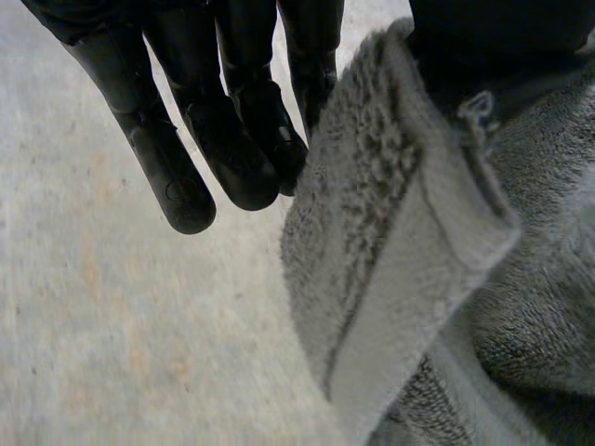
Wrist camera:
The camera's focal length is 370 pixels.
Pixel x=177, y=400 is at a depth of 54 cm.
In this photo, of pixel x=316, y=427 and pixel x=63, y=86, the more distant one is pixel x=63, y=86.
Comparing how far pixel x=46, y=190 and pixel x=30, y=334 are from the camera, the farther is pixel x=46, y=190.
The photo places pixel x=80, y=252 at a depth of 59 cm.
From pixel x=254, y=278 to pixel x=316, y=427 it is 25 cm.
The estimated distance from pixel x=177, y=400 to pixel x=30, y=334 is 24 cm.
